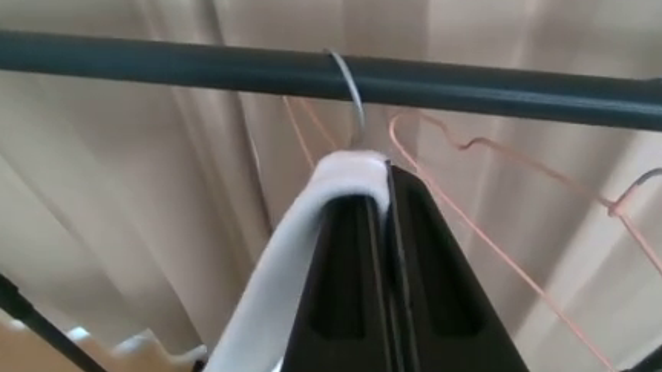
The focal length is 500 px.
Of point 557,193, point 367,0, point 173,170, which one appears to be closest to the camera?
point 367,0

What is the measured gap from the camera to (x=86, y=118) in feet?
1.960

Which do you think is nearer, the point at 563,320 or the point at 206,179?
the point at 206,179

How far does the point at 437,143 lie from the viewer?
53.8cm

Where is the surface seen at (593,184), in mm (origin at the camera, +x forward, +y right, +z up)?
(522, 281, 2)

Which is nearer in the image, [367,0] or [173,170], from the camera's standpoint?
[367,0]

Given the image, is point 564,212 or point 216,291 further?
point 216,291

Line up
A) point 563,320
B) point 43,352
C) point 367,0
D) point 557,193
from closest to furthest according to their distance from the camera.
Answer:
1. point 367,0
2. point 557,193
3. point 563,320
4. point 43,352

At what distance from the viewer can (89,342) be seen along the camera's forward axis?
4.510 ft

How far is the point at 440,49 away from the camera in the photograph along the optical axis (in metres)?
0.425

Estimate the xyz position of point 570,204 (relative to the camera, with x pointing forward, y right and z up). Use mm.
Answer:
(562, 275, -21)

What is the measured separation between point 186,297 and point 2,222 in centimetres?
34.9

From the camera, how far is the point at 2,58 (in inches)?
10.22

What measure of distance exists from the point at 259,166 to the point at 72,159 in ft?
0.949

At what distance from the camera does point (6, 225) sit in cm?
88.9

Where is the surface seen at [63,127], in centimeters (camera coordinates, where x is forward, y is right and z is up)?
(64.6, -34.5, 7.5)

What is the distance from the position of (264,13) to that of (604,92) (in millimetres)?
299

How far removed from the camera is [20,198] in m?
0.820

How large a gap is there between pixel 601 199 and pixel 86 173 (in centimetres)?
67.3

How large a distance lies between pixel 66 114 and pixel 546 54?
1.773 ft

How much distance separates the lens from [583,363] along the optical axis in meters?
0.949

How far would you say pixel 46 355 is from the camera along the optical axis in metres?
1.392

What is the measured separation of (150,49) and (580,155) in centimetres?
43.6
